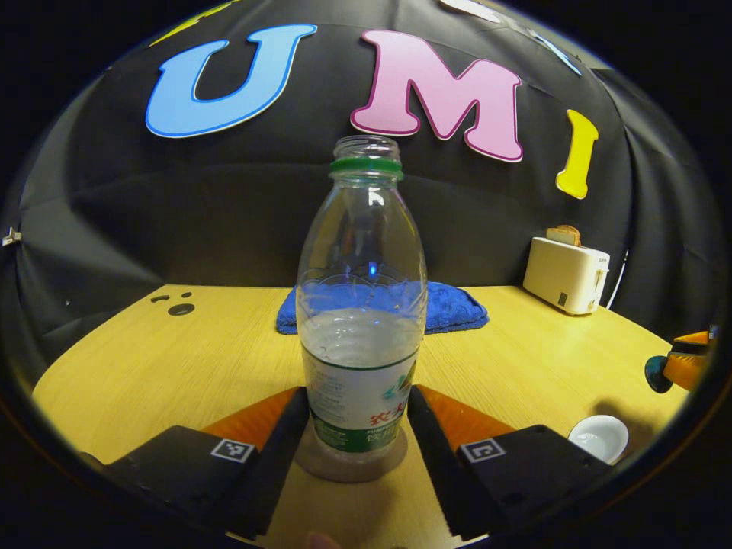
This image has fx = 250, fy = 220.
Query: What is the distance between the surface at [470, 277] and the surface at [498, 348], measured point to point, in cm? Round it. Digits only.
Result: 26
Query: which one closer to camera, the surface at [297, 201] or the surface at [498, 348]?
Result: surface at [498, 348]
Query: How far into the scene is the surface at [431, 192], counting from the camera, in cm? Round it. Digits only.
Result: 40
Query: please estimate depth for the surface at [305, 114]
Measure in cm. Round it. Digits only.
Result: 29
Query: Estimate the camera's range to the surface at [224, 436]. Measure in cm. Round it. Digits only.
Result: 7
